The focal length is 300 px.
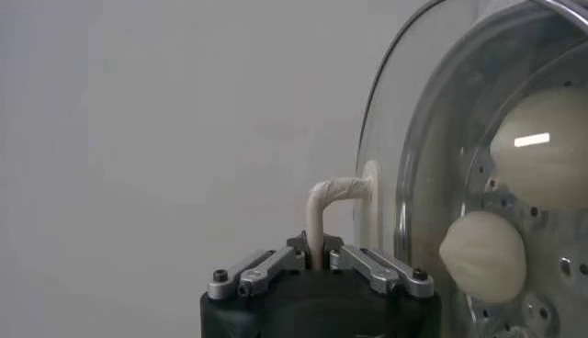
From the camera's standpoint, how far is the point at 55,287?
0.500 m

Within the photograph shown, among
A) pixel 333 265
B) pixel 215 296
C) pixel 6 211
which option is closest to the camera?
pixel 215 296

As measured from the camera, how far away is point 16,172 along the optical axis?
0.493 metres

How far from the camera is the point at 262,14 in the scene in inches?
20.54

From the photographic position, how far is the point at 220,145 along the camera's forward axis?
525 mm

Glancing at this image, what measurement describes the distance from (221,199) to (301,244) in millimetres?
332

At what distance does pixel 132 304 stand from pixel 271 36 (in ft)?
1.682

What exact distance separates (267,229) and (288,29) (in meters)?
0.351

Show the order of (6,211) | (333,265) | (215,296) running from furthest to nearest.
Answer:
(6,211) > (333,265) > (215,296)

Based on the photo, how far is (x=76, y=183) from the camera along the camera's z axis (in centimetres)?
50.5

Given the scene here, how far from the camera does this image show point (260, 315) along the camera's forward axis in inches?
5.29

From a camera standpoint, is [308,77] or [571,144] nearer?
[571,144]

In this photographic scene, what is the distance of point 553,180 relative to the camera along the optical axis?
0.157m

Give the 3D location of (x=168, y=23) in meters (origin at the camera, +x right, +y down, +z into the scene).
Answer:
(-0.220, -0.255, 0.521)

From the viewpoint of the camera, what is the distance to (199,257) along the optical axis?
0.504 metres

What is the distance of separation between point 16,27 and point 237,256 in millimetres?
528

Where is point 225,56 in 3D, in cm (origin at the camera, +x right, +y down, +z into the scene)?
(-12.3, -19.9, 52.9)

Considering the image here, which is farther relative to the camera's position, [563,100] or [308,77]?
[308,77]

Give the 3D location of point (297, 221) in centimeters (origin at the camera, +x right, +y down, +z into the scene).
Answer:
(0.3, 8.8, 51.8)

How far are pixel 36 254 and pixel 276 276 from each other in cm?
54.1

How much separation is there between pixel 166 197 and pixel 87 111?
0.198 meters

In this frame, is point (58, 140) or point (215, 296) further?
point (58, 140)

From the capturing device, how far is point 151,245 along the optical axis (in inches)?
19.69
